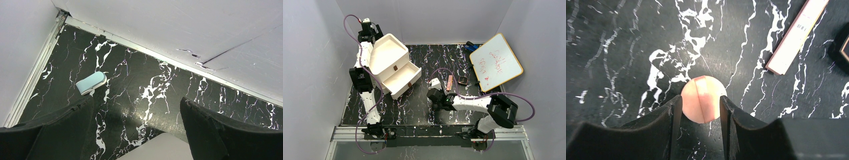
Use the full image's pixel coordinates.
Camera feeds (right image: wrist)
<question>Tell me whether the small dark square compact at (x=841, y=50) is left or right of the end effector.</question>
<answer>Going by the photo, right.</answer>
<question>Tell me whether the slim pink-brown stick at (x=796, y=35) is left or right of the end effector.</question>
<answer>Going by the photo, right.</answer>
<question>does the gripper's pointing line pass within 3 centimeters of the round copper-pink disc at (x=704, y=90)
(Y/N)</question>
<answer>Y</answer>
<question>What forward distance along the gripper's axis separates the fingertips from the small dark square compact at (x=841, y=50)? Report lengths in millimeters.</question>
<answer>77 millimeters.</answer>
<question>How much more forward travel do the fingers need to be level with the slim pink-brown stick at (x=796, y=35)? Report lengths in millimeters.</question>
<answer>84 millimeters from the fingertips.</answer>
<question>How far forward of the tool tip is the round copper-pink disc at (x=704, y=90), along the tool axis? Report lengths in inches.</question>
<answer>1 inch.</answer>
